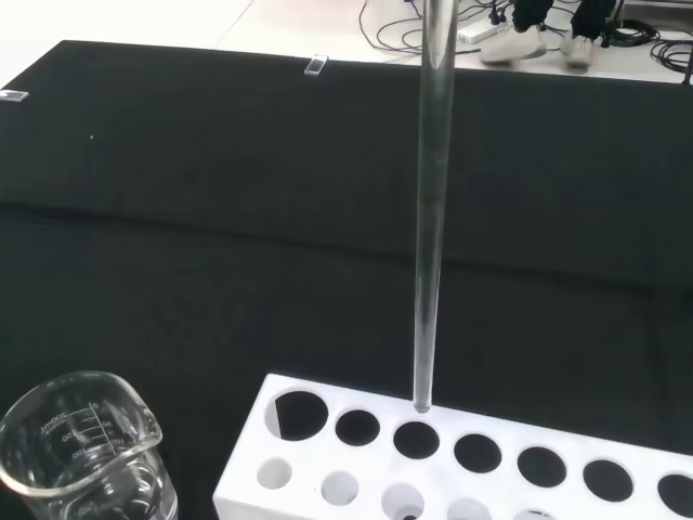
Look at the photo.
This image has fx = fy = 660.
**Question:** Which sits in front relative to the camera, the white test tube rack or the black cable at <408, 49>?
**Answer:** The white test tube rack

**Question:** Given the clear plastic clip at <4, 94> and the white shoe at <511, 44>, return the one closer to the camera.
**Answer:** The clear plastic clip

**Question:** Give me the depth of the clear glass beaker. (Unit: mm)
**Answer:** 367mm

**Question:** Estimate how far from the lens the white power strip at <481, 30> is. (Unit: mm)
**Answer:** 2587mm

